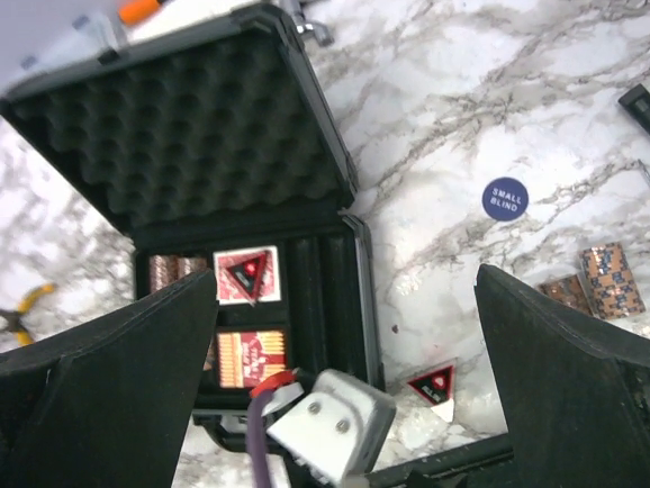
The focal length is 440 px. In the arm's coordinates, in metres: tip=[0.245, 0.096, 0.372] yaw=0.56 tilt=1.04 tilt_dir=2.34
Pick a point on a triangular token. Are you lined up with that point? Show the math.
Triangular token: pixel (249, 271)
Where the gripper would land, going straight down: (473, 278)
Offset right in the picture ~ -0.263 m
Offset up in the picture ~ 0.014 m
Picture right, in the arm's axes = (cos(yaw), sin(yaw)) = (cos(0.56), sin(0.56)) = (0.847, 0.531)
Picture up, in the arm's axes = (-sin(yaw), cos(yaw)) = (-0.531, 0.847)
Move = offset right * picture right + offset up * picture up = -0.263 * (0.847, 0.531) + 0.014 * (-0.531, 0.847) = (-0.230, -0.128) m
Target = tip + move = (0.245, 0.096) + (-0.230, -0.128) = (0.015, -0.032) m
Length of the move = sqrt((-0.230)**2 + (-0.128)**2) = 0.263 m
Lined up (within 0.02 m)? 0.263 >= 0.02, so no
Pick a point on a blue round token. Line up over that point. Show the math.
Blue round token: pixel (506, 195)
Where the gripper would land, going straight down: (473, 278)
Offset right in the picture ~ 0.040 m
Offset up in the picture ~ 0.088 m
Picture right, in the arm's axes = (cos(yaw), sin(yaw)) = (cos(0.56), sin(0.56)) = (0.847, 0.531)
Picture up, in the arm's axes = (-sin(yaw), cos(yaw)) = (-0.531, 0.847)
Move = offset right * picture right + offset up * picture up = 0.040 * (0.847, 0.531) + 0.088 * (-0.531, 0.847) = (-0.013, 0.096) m
Target = tip + move = (0.245, 0.096) + (-0.013, 0.096) = (0.232, 0.192) m
Length of the move = sqrt((-0.013)**2 + 0.096**2) = 0.097 m
Lined up to begin with (within 0.02 m)? 0.097 >= 0.02, so no
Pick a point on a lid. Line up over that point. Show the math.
Lid: pixel (198, 123)
Where the gripper would land, going straight down: (473, 278)
Offset right in the picture ~ -0.242 m
Offset up in the picture ~ 0.159 m
Picture right, in the arm's axes = (cos(yaw), sin(yaw)) = (cos(0.56), sin(0.56)) = (0.847, 0.531)
Picture up, in the arm's axes = (-sin(yaw), cos(yaw)) = (-0.531, 0.847)
Move = offset right * picture right + offset up * picture up = -0.242 * (0.847, 0.531) + 0.159 * (-0.531, 0.847) = (-0.289, 0.006) m
Target = tip + move = (0.245, 0.096) + (-0.289, 0.006) = (-0.044, 0.102) m
Length of the move = sqrt((-0.289)**2 + 0.006**2) = 0.289 m
Lined up to begin with (within 0.02 m)? 0.289 >= 0.02, so no
